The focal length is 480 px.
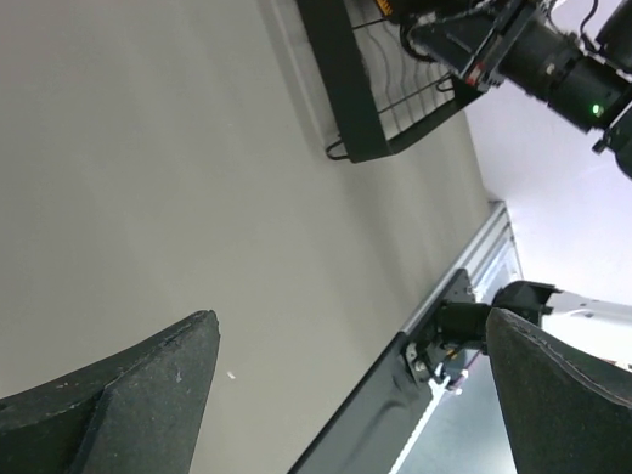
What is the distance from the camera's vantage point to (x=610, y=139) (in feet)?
1.333

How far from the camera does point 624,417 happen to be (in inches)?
2.69

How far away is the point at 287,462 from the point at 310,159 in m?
0.282

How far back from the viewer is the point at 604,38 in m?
0.386

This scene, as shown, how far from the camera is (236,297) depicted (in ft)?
1.282

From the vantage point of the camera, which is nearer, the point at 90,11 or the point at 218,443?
the point at 90,11

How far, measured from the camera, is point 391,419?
537mm

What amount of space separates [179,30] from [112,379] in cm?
33.7

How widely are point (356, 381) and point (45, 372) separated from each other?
0.999ft

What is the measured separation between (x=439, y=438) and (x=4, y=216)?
22.04 inches

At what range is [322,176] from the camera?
0.479 meters

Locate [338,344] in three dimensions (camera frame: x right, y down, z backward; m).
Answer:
(0.023, 0.110, -0.481)

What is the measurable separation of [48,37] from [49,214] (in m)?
0.108

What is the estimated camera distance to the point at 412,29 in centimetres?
48.4

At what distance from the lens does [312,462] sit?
0.440 metres

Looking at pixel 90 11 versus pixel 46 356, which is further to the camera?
pixel 90 11

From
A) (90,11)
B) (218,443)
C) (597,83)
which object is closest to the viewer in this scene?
(90,11)

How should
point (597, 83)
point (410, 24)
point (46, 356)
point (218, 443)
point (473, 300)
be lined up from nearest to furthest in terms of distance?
point (46, 356)
point (218, 443)
point (597, 83)
point (410, 24)
point (473, 300)

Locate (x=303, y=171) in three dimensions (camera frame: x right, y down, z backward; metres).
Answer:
(-0.012, -0.061, -0.458)

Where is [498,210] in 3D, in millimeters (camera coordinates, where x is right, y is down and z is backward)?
(320, -46, -813)

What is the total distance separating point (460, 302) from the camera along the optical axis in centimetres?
67.2

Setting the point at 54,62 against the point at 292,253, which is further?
the point at 292,253

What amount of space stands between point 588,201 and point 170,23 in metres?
0.685
